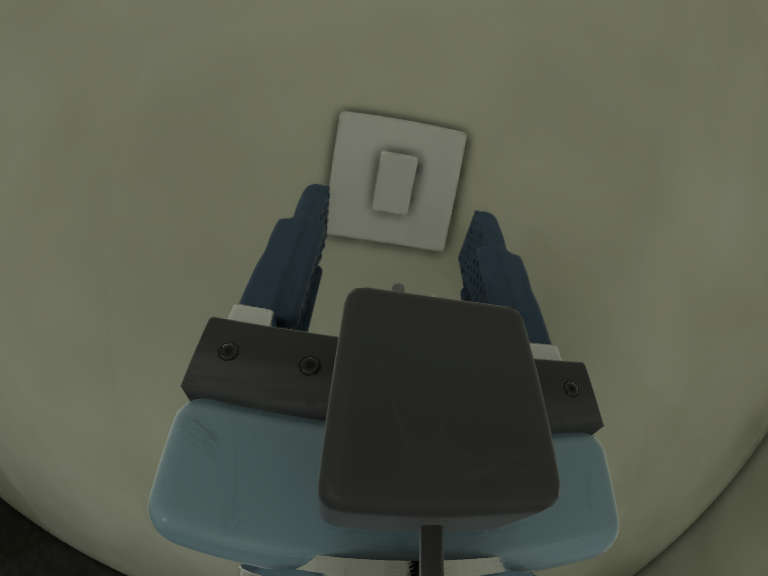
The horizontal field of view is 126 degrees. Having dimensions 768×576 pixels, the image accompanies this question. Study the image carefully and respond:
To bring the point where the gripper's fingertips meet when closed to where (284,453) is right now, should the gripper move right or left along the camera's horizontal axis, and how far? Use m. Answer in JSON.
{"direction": "left", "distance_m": 0.024}

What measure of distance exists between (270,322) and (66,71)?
34.3 centimetres

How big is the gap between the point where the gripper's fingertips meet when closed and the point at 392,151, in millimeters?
87

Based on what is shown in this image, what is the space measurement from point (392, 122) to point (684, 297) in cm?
34.0

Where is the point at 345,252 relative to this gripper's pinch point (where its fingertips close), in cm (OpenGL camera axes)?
(-3.5, -0.4, -9.7)

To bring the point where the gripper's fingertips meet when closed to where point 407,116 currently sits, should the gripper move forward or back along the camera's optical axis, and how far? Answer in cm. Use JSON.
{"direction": "forward", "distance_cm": 6.2}

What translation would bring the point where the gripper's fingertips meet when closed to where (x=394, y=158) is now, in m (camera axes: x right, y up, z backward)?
(0.000, 0.052, -0.055)

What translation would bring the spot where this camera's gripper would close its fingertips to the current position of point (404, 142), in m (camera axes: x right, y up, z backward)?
(0.007, 0.066, -0.060)

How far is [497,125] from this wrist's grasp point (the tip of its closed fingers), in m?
0.129

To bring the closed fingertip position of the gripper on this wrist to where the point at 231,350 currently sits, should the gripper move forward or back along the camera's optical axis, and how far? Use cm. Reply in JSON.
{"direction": "back", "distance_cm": 8.8}

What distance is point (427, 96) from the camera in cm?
21.2

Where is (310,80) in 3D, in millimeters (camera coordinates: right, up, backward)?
(-50, 141, -205)

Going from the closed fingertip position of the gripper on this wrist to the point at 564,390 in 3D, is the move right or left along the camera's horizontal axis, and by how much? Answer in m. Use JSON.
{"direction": "right", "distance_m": 0.036}

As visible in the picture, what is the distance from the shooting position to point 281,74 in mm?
203

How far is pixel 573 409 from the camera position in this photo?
0.228ft

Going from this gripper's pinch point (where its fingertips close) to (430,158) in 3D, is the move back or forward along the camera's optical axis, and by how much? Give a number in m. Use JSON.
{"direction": "forward", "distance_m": 0.064}

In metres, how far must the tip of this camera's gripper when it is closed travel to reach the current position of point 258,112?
0.144

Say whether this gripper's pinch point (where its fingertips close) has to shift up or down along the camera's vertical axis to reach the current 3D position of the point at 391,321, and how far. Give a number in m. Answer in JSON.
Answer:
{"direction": "down", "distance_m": 0.034}

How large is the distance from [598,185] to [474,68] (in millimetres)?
132

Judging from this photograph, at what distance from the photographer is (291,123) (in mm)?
216
